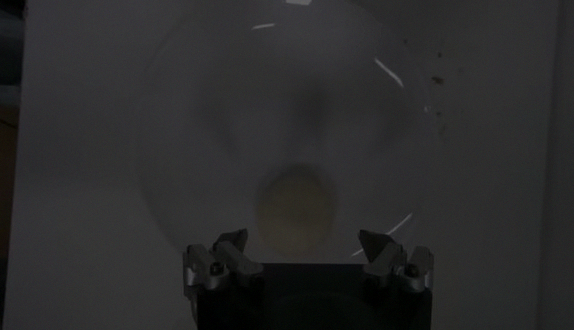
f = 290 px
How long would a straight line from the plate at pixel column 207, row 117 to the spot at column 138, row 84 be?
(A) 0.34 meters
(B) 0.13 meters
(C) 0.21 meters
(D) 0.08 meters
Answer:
D
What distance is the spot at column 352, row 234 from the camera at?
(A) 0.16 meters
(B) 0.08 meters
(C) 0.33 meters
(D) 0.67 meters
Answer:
C
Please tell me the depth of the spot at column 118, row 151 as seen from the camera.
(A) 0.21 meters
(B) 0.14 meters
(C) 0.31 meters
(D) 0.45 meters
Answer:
C
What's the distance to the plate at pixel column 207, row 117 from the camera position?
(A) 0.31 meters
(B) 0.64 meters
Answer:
A
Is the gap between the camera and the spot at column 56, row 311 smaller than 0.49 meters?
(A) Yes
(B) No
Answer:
A
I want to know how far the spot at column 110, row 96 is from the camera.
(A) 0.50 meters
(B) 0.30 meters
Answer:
B
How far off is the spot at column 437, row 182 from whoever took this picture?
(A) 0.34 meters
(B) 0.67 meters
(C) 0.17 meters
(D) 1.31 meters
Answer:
A
